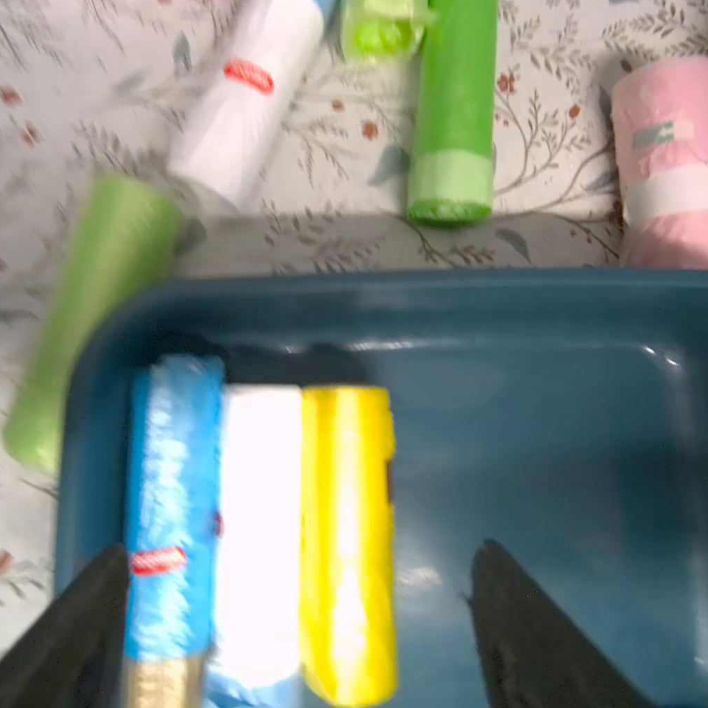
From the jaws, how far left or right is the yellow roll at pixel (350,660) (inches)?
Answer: right 0.9 in
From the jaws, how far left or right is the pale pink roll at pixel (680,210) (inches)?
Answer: right 8.1 in
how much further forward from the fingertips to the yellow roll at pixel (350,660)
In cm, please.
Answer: about 5.2 cm
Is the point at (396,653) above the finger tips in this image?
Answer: no
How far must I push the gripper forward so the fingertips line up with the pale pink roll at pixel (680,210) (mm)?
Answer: about 182 mm
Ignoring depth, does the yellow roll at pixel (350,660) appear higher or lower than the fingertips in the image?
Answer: lower
